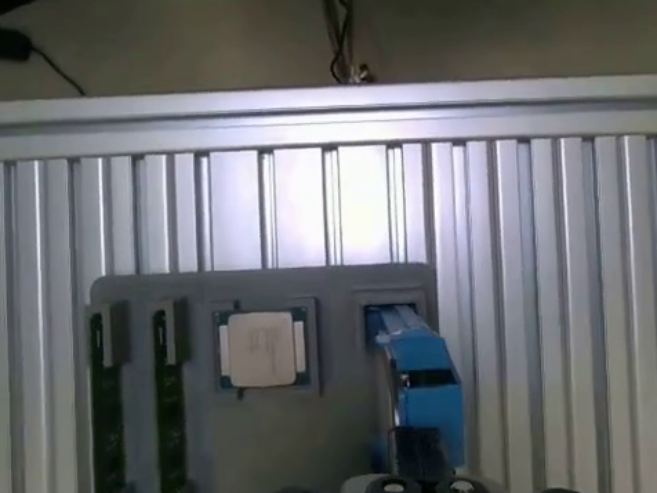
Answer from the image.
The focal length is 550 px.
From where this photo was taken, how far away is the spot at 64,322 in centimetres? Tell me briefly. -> Estimated at 34.4 cm.
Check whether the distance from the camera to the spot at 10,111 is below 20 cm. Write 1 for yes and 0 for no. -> 0
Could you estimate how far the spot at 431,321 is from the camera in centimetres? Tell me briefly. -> Maybe 32.1 cm.
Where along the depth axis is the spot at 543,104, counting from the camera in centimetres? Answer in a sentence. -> It's roughly 32.4 cm from the lens.
